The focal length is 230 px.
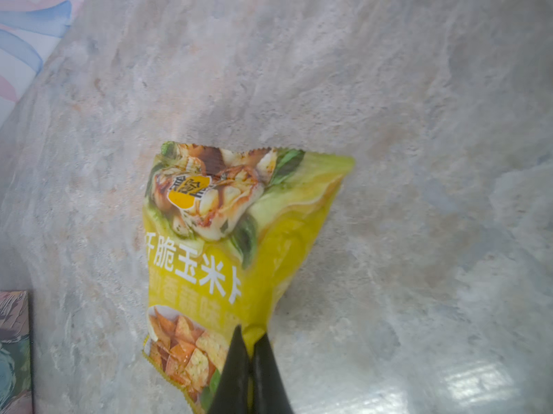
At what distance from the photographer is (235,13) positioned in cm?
18.9

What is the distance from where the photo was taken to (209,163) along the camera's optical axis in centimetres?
12.1

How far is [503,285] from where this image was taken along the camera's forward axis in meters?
0.13

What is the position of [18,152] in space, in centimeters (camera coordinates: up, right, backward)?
(7.6, -37.8, -30.1)

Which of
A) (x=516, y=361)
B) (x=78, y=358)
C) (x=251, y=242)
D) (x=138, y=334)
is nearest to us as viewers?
(x=251, y=242)

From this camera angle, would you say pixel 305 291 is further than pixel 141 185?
No

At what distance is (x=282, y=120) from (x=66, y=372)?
13.42 inches

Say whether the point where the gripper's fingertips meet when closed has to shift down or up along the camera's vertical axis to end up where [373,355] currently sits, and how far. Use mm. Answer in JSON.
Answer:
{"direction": "down", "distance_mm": 31}

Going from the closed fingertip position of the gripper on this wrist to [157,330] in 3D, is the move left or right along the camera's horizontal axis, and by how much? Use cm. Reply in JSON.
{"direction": "left", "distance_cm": 5.5}

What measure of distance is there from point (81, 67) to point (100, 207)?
0.17m

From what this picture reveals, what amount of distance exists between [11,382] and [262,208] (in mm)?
378

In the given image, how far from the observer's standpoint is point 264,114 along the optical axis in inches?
6.90

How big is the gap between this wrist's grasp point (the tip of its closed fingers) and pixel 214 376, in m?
0.03

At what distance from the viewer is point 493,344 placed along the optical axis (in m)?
0.13

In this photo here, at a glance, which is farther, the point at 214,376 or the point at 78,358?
the point at 78,358

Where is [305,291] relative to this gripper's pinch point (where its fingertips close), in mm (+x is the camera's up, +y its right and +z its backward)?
(-2, 30, -63)

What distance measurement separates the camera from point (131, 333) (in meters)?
0.21

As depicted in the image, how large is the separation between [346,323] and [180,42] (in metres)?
0.26

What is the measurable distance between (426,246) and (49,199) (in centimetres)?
39.5

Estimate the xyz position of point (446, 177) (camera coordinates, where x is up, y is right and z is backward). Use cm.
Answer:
(1.5, 9.1, -13.7)

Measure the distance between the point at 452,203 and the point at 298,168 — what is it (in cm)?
9.4

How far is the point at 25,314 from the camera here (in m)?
0.25

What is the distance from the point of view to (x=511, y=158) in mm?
129

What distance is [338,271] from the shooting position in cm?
15.1

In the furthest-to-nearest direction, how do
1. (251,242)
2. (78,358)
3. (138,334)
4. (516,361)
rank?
1. (78,358)
2. (138,334)
3. (516,361)
4. (251,242)

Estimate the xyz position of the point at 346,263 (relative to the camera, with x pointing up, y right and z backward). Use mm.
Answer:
(-33, 42, -150)

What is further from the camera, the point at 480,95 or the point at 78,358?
the point at 78,358
